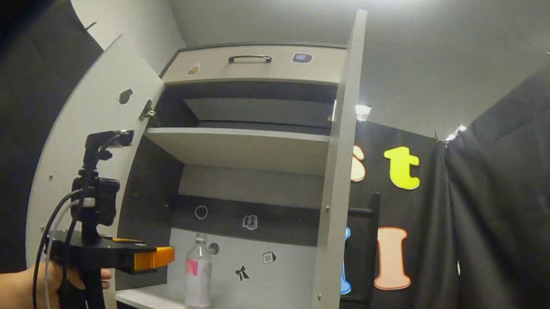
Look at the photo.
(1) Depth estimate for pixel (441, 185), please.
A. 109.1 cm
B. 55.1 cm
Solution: A
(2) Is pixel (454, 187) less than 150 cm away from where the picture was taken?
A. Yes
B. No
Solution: A
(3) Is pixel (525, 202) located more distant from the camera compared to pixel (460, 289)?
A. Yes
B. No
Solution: B
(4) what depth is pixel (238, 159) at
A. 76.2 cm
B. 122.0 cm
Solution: A
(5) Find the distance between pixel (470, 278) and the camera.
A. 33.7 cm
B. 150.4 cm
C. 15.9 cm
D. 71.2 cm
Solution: D
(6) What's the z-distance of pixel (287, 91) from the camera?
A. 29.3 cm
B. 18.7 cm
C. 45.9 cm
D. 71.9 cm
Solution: D
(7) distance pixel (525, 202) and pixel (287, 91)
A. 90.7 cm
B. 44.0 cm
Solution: A
